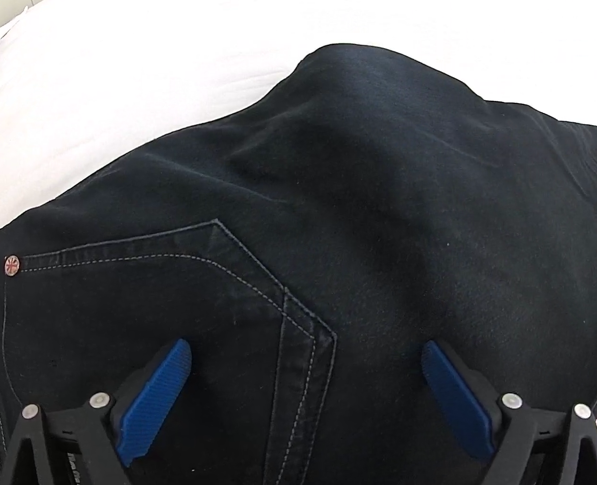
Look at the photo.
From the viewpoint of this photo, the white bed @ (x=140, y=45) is 233 millimeters away.
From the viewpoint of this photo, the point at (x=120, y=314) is 120 millimeters away.
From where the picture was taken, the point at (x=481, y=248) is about 133 millimeters away.
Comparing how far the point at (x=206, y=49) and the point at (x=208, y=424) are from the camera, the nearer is the point at (x=208, y=424).
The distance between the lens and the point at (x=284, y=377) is 114 millimeters.
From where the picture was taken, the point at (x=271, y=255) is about 134 millimeters away.
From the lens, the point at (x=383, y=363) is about 116 millimeters away.
